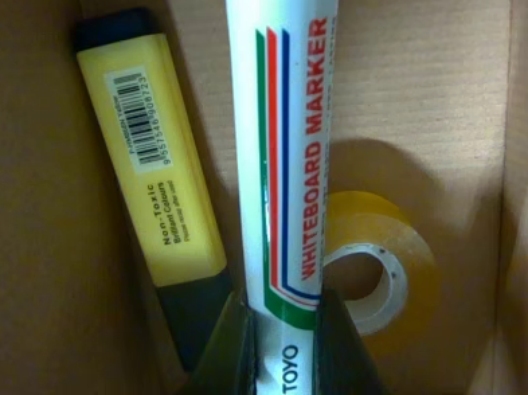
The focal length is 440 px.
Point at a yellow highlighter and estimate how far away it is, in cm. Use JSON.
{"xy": [120, 39], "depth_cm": 12.1}
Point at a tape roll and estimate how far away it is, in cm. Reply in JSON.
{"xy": [367, 226], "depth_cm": 13.7}
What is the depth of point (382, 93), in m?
0.14
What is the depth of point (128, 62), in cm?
12.2
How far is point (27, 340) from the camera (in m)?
0.09
